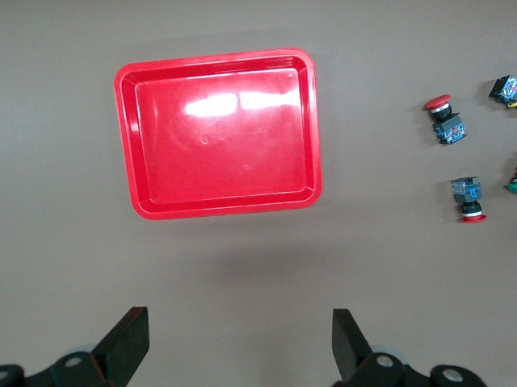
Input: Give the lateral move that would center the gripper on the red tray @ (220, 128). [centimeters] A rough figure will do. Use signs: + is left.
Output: +6
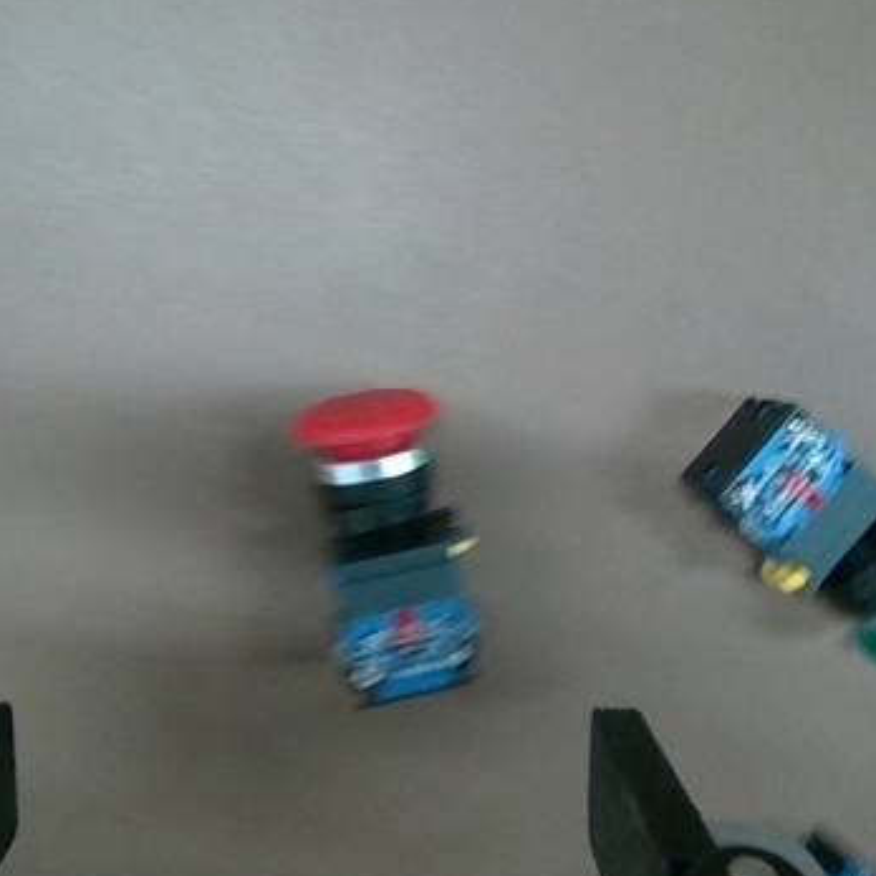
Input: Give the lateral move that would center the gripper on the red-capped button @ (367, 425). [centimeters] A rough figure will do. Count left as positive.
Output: -1
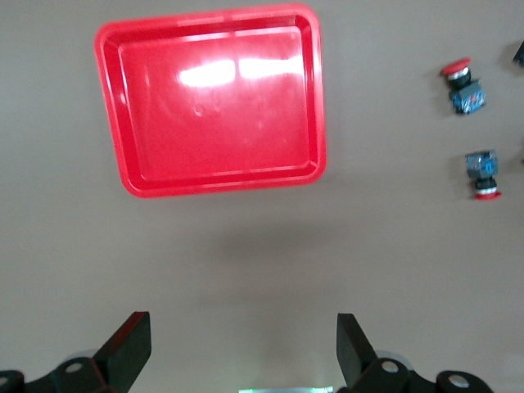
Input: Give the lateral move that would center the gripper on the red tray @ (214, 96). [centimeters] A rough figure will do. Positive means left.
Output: +7
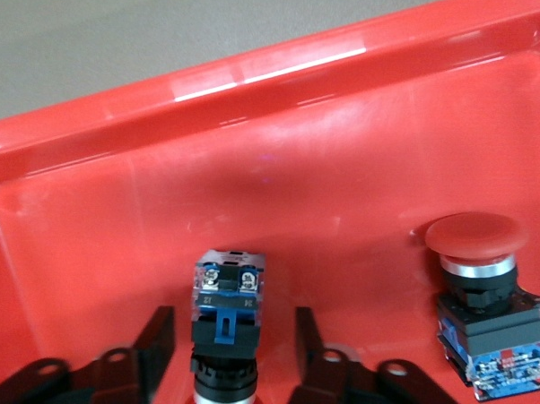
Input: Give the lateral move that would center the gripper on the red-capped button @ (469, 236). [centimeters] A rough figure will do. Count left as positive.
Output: -11
